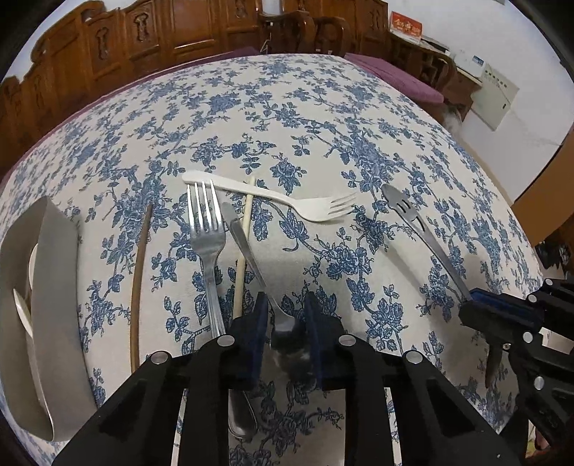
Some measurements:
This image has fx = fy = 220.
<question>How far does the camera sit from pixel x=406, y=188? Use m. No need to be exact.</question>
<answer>0.20 m</answer>
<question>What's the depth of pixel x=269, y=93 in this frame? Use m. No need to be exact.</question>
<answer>0.28 m</answer>
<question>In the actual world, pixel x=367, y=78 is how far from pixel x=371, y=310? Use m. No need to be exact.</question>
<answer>0.49 m</answer>
